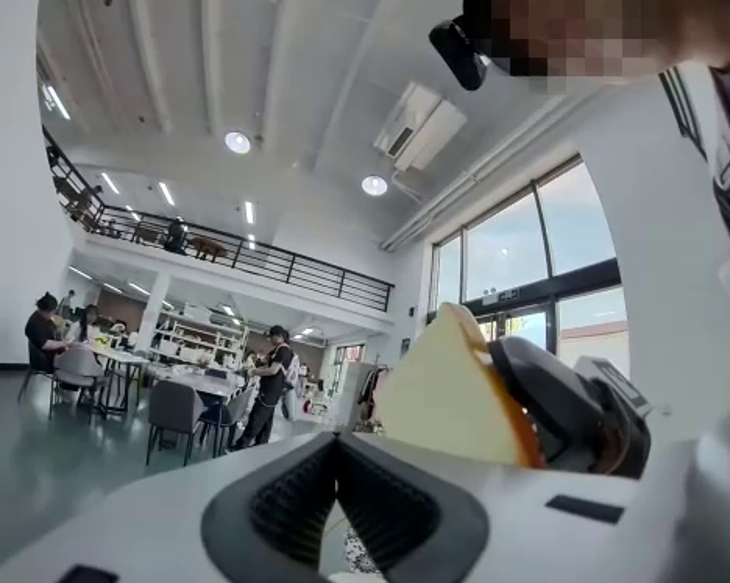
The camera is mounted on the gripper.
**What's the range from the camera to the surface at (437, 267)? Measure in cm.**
526.0 centimetres

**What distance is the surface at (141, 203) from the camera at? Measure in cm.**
607.0 centimetres

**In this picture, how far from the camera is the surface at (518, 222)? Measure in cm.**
357.3 centimetres

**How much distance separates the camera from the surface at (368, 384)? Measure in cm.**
461.9 centimetres

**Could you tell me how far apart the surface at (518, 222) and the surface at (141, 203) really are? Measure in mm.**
10909 millimetres

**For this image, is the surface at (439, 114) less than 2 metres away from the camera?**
Nope

